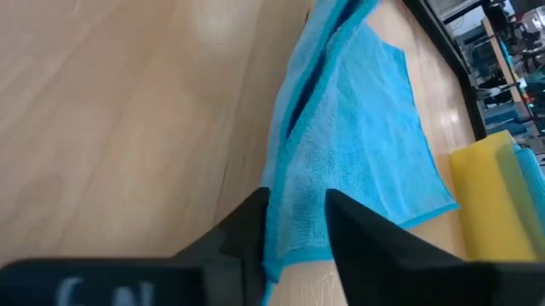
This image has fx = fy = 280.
Q: Give the depth of the spot at pixel (493, 247) relative to the camera.
A. 59.1 cm B. 30.0 cm C. 116.4 cm D. 229.3 cm
A: B.
Q: Can you tell me which is farther away, the spot at pixel (76, 204) or the spot at pixel (293, 253)?
A. the spot at pixel (76, 204) B. the spot at pixel (293, 253)
A: B.
Q: So how far is the spot at pixel (69, 181) from the spot at pixel (293, 253)?
A. 80.6 cm B. 16.7 cm C. 7.6 cm D. 36.7 cm
A: C.
Q: how far the spot at pixel (493, 247) from the spot at pixel (76, 204)
A. 38.4 cm B. 13.7 cm C. 27.3 cm D. 19.3 cm
A: A.
Q: How far off is the spot at pixel (37, 189) from the spot at pixel (8, 59)?
A. 0.7 cm B. 3.5 cm C. 0.3 cm D. 1.6 cm
A: B.
Q: does the spot at pixel (37, 189) sit further than 3 cm away from the lens
A. No B. Yes
A: B.
